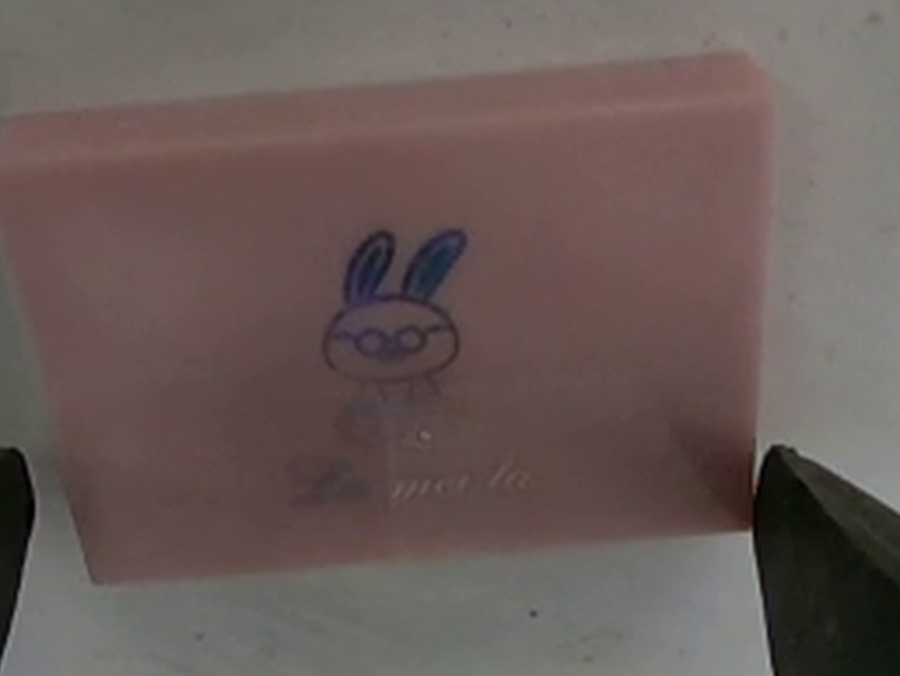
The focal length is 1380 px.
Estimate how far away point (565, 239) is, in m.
0.134
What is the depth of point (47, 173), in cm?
12.8
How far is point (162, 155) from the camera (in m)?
0.128
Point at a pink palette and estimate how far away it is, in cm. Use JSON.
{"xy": [400, 320], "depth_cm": 13.7}
